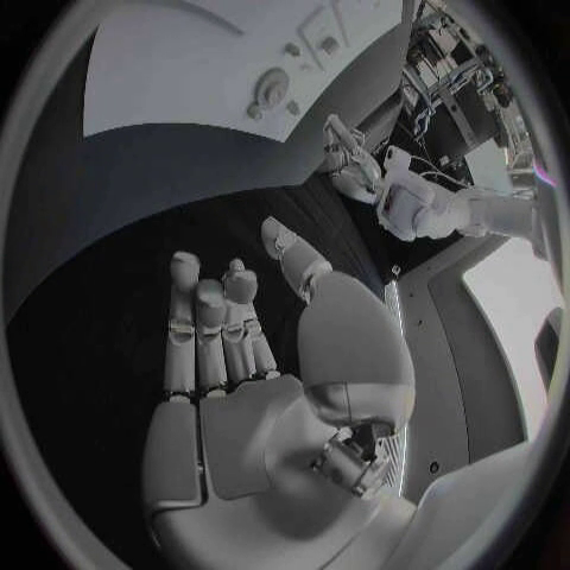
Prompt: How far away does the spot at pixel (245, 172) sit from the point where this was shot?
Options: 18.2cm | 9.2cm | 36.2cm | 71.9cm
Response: 36.2cm

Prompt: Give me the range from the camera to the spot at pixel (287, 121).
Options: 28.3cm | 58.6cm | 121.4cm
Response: 28.3cm

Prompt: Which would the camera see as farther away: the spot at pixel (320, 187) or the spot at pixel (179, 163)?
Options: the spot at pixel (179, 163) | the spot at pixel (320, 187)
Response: the spot at pixel (320, 187)

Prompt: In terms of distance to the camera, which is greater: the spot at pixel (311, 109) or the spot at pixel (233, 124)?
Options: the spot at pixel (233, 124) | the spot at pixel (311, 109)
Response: the spot at pixel (311, 109)

